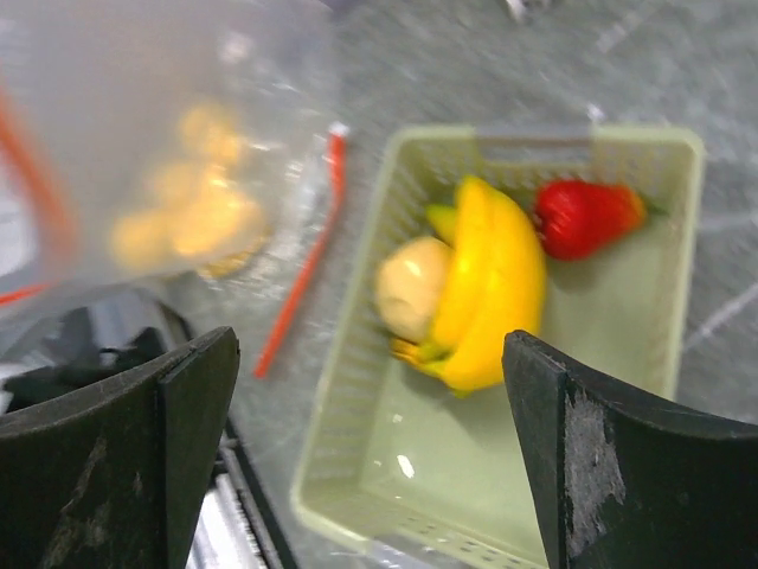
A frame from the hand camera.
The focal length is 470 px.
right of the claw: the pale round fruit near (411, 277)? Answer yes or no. yes
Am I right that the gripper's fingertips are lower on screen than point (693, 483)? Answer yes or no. no
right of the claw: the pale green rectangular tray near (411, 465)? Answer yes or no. yes
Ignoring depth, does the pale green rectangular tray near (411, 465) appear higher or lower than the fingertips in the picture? lower
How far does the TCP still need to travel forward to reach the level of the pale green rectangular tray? 39 mm
